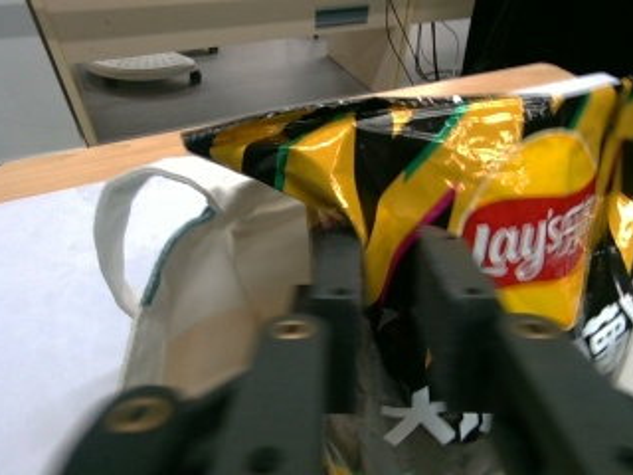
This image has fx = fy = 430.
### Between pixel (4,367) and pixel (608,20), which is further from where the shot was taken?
Pixel (608,20).

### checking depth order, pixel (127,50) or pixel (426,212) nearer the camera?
Pixel (426,212).

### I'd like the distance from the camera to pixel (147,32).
1.279m.

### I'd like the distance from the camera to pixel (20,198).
0.389m.

